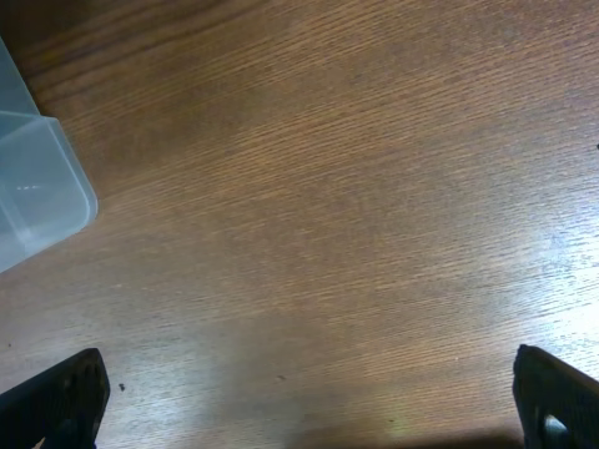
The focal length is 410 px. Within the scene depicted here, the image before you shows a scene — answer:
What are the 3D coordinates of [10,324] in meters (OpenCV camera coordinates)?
(-0.232, 0.081, 0.323)

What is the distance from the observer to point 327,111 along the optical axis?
23.4cm

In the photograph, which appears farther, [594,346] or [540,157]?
[594,346]

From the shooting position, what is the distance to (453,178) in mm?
230

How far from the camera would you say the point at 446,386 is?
0.869 feet

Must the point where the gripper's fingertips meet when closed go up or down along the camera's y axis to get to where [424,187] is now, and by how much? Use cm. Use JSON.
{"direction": "up", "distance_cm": 5.6}

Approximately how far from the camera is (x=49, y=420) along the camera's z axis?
0.248ft

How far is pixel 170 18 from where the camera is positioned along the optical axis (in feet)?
0.78

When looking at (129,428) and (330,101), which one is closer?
(330,101)

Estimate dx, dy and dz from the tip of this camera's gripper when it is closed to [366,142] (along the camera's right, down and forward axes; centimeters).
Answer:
(3.9, -8.2, 13.9)

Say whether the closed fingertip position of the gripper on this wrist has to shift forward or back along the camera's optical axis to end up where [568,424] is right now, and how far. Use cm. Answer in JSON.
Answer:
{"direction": "back", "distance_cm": 1.9}

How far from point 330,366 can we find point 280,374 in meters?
0.04

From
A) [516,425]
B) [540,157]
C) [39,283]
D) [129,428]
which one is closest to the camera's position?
[540,157]

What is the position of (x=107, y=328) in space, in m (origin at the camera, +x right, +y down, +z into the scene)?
(-0.145, 0.079, 0.305)

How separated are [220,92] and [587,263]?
23.5cm

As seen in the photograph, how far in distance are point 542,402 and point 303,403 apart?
0.23 metres

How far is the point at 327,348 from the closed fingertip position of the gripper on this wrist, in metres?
0.19

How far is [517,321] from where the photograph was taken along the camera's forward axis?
0.24m

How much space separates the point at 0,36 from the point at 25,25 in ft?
0.07

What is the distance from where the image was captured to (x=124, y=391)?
318 millimetres

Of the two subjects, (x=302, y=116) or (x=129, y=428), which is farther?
(x=129, y=428)

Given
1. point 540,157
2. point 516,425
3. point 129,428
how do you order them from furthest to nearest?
point 129,428
point 516,425
point 540,157

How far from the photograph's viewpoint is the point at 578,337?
24.0cm

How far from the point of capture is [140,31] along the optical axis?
0.24 m

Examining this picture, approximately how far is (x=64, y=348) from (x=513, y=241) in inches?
13.12

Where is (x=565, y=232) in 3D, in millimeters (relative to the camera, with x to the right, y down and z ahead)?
(150, 5, 226)

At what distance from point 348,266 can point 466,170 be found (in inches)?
3.53
